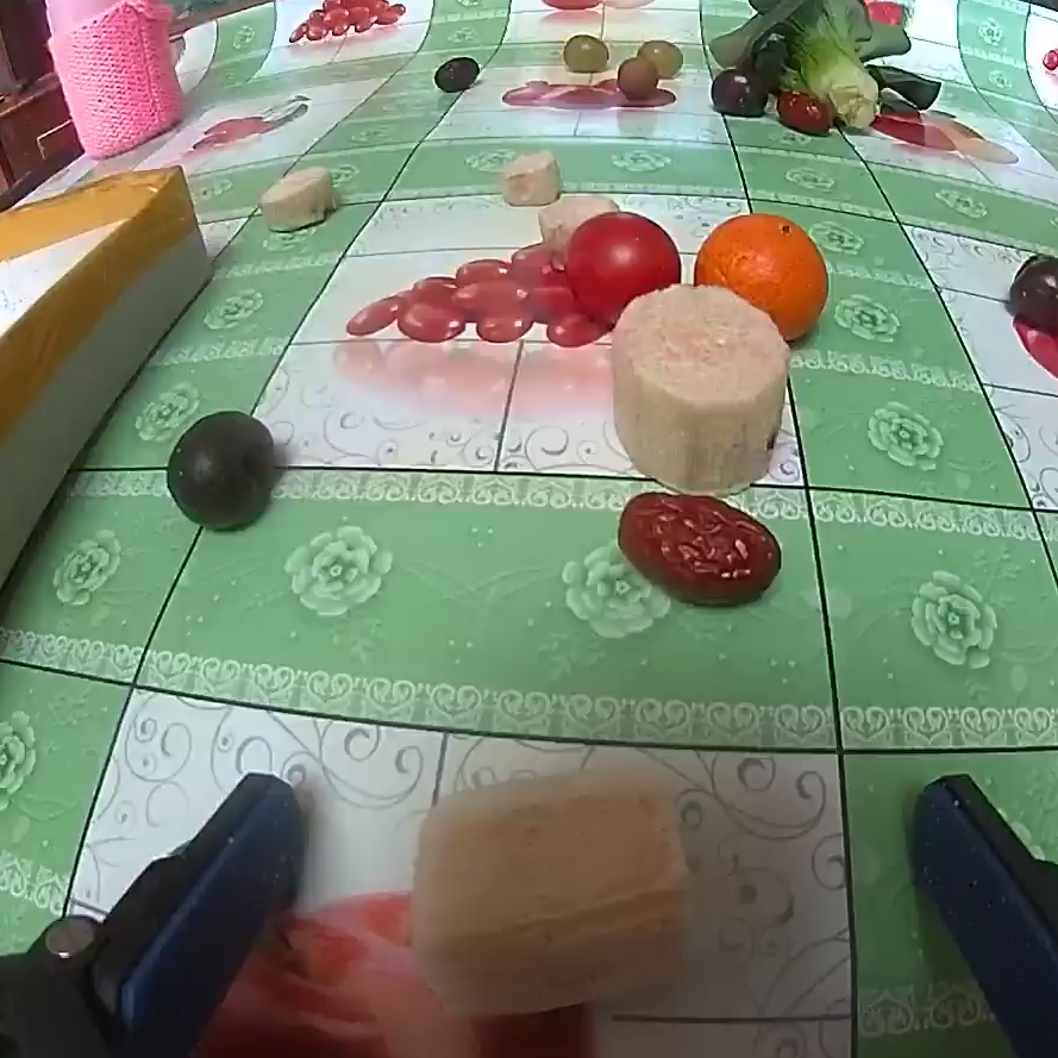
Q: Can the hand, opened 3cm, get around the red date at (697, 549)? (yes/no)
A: Yes.
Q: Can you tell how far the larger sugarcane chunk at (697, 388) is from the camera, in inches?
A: 5.3
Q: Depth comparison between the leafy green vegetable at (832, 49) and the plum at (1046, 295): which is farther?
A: leafy green vegetable
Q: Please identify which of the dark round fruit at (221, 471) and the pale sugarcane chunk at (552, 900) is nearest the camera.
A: pale sugarcane chunk
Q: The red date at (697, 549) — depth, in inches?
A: 5.0
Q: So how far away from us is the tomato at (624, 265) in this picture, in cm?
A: 17.0
